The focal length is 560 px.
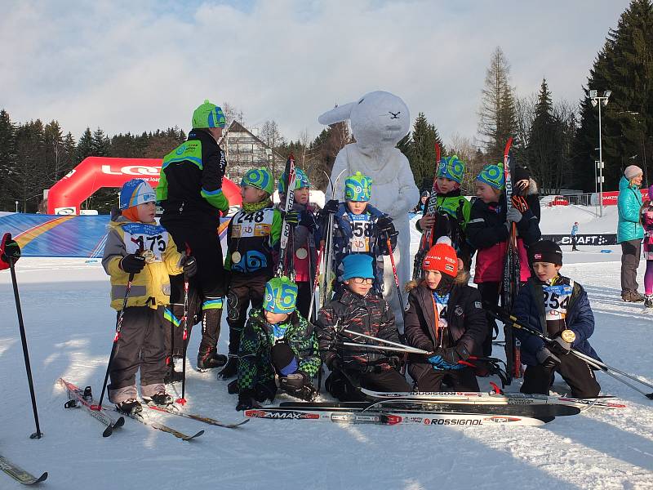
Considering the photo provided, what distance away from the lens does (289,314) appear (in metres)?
4.09

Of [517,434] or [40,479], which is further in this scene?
[517,434]

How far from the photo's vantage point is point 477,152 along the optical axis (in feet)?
181

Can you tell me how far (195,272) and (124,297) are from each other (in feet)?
2.30

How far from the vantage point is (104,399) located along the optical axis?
4086 millimetres

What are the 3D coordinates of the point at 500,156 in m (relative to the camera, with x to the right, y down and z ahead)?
(15.18, -7.71, 48.66)

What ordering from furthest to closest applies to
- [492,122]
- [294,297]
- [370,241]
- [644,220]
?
[492,122] > [644,220] > [370,241] > [294,297]

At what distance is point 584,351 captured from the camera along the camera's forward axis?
402cm

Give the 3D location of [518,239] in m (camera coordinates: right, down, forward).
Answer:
(1.63, -0.05, 4.74)

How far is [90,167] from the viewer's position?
901 inches

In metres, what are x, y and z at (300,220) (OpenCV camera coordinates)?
(-0.24, -0.22, 5.11)

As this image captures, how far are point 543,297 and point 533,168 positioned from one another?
53361mm

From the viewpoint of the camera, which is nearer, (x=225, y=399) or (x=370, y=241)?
(x=225, y=399)

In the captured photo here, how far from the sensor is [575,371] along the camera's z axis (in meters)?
3.83

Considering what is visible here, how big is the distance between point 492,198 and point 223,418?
2929 millimetres

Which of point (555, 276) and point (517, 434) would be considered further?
point (555, 276)

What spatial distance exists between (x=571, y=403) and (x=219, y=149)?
3.37 m

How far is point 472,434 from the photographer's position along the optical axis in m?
3.21

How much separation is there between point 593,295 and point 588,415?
6373mm

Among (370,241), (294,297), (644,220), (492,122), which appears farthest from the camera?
(492,122)

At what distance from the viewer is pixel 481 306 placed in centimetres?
421

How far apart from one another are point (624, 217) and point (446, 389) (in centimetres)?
567

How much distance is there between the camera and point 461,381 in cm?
398
